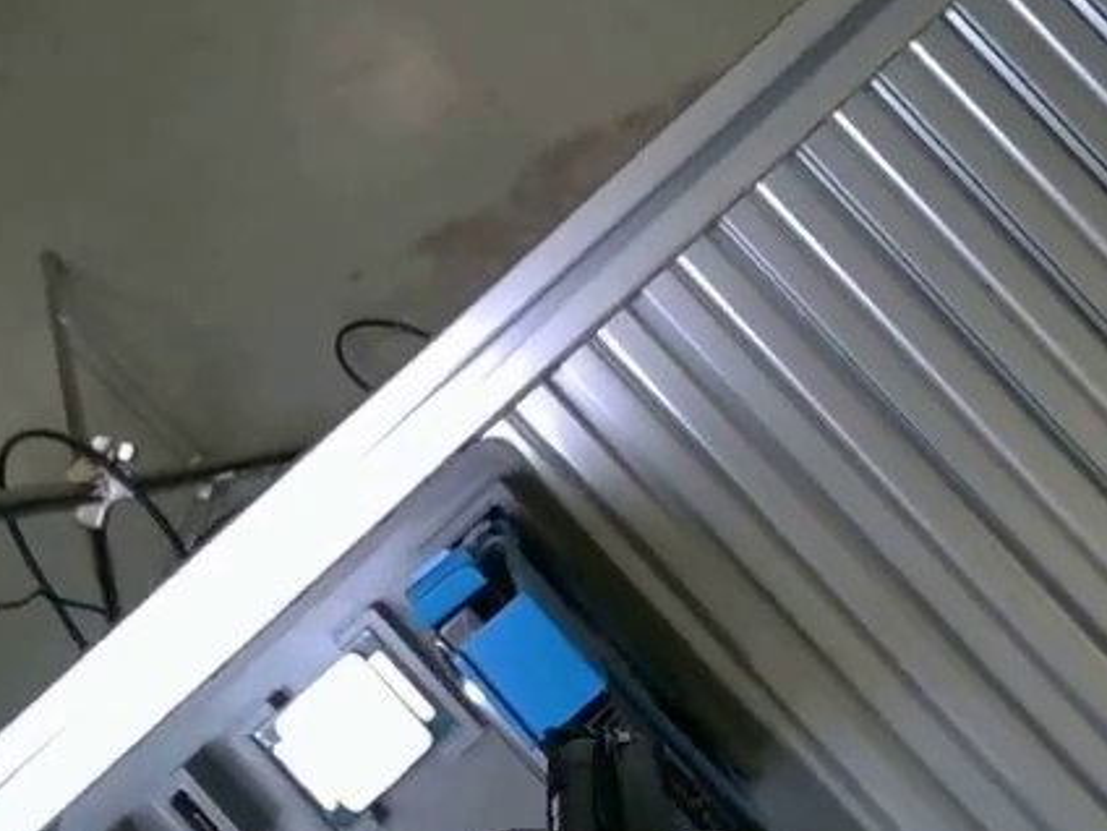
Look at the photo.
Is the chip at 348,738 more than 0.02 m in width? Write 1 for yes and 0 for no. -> 1
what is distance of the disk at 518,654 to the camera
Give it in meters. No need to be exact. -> Its depth is about 0.21 m.
